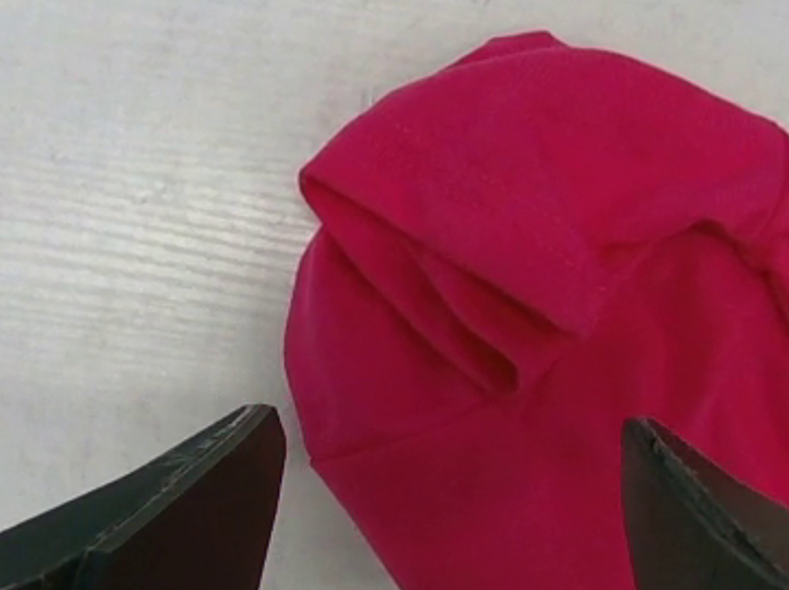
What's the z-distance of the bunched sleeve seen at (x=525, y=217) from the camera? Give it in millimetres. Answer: 203 mm.
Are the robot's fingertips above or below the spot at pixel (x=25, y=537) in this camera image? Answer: Above.
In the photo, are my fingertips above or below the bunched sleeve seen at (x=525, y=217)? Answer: Below.
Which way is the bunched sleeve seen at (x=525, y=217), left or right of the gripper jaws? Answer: Right.
